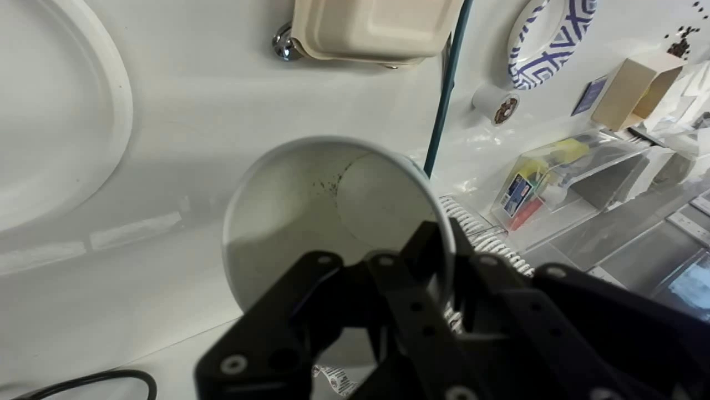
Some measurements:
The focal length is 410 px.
> Distance, the surface at 381,39 to the surface at 691,69?
1.091 m
> If I'm looking through this camera, how far away is the surface at 381,39?
0.304 m
> Seen from the camera, which is farther off, the surface at 301,176 or the surface at 14,36?
The surface at 14,36
> Could you figure out which of the surface at 691,69 and the surface at 576,161 is farther away?
The surface at 691,69
> How far is the surface at 14,36 to the surface at 638,298?
0.332 m
> The surface at 390,285 — depth?
0.111 m
> Work out how far the surface at 638,298 is from the camera's viewpoint.
0.108 m
